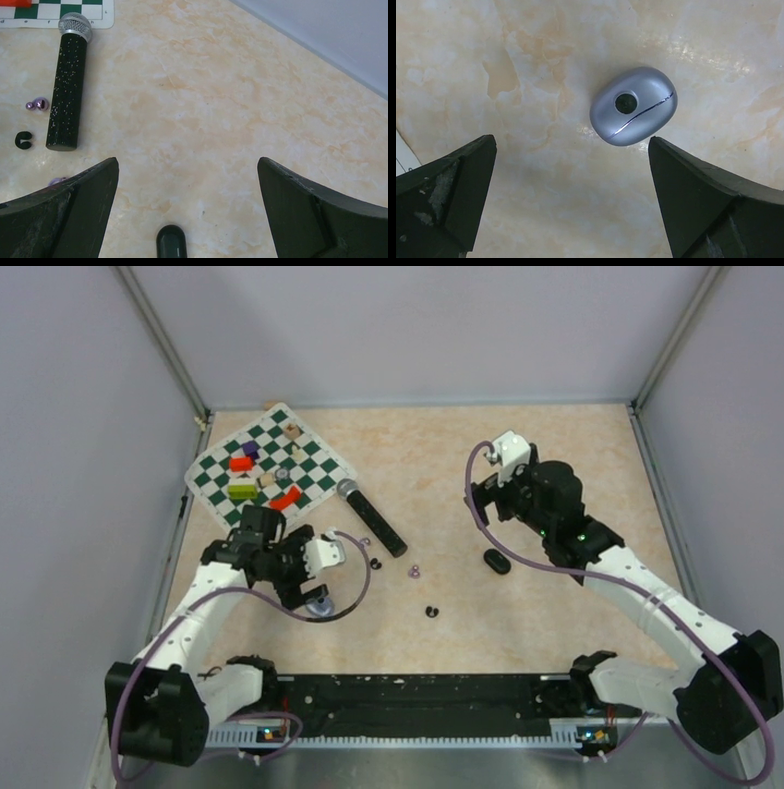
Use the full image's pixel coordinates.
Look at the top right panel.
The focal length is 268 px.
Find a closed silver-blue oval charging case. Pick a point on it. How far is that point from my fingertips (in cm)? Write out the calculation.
Where the fingertips would meet: pixel (569, 144), depth ≈ 14.9 cm
Closed silver-blue oval charging case: pixel (633, 114), depth ≈ 18.2 cm
Forward = object depth - fingertip depth = 18.2 - 14.9 = 3.3 cm
Right of the fingertips ≈ 4.3 cm
Down from the fingertips ≈ -1.6 cm
Straight-line distance = √(forward² + right² + down²) = √(3.3² + 4.3² + (-1.6)²) = 5.7 cm
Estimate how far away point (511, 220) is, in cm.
26.2
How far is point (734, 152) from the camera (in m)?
0.206
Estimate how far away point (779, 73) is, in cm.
18.5
